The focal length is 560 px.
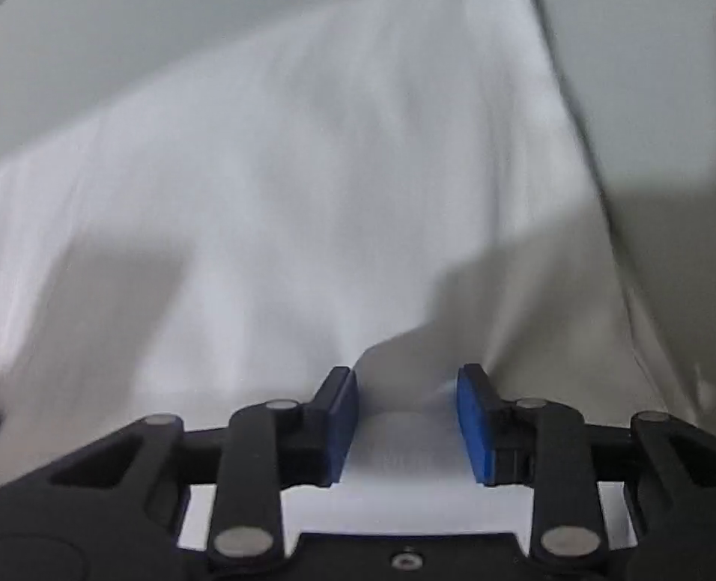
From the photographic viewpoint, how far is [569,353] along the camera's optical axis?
0.449ft

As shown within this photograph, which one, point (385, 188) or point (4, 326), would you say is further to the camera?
point (4, 326)

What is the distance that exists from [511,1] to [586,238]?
4.14 inches

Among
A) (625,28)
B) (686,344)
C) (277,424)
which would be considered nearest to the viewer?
(277,424)

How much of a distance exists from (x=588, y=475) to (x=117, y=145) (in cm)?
25.3

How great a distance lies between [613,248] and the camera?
0.487 ft

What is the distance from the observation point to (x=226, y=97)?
227mm

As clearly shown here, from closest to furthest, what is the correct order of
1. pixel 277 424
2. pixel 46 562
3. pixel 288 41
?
pixel 46 562, pixel 277 424, pixel 288 41

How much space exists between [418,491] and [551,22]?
0.552ft

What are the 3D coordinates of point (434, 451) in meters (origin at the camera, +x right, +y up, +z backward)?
(0.018, -0.041, -0.136)

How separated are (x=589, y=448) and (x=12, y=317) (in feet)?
0.86

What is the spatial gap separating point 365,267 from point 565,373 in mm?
67

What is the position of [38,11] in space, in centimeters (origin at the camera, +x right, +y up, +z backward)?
(-26.5, 21.7, -36.0)

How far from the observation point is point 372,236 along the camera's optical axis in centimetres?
17.2

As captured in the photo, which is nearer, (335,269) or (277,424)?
(277,424)

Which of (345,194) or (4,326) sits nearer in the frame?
(345,194)

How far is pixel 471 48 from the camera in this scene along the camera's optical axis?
18.6 centimetres

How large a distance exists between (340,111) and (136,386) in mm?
123

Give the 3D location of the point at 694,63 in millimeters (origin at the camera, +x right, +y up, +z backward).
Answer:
(101, 68, -138)

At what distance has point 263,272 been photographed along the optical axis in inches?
7.17

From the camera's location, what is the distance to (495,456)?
0.10 metres

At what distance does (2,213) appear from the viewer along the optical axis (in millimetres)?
284

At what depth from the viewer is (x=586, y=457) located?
76mm
